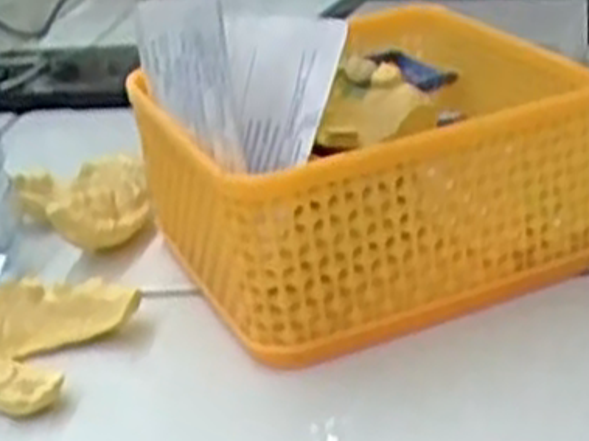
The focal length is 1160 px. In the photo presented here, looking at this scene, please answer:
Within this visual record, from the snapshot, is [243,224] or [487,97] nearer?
[243,224]

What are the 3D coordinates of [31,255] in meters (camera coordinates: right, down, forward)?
(-0.099, 0.013, 0.445)

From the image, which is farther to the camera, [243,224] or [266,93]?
[266,93]

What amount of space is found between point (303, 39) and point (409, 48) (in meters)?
0.11

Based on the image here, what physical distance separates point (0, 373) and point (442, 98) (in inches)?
7.96

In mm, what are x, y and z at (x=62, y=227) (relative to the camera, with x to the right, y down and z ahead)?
(-83, 2, 424)

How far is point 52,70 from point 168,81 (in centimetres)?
27.7

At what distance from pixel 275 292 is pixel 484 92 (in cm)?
14.3

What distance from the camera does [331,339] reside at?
13.79 inches

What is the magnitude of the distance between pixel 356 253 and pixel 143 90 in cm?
11.2

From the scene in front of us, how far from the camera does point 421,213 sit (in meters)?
0.35

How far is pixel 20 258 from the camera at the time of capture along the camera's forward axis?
0.45m

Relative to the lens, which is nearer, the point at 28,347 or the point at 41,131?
the point at 28,347

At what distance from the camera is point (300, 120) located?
34.9 cm

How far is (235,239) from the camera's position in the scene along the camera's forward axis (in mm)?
338

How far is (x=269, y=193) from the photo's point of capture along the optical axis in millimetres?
327

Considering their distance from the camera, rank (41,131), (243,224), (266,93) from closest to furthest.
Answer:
(243,224) → (266,93) → (41,131)

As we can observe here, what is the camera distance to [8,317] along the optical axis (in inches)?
14.97

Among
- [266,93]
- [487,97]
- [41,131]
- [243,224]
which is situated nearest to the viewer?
[243,224]

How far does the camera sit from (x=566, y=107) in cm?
35.1

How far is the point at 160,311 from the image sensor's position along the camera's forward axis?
0.40 metres

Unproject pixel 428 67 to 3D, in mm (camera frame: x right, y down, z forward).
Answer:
(53, -60, 453)

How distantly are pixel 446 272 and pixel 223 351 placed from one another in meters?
0.07
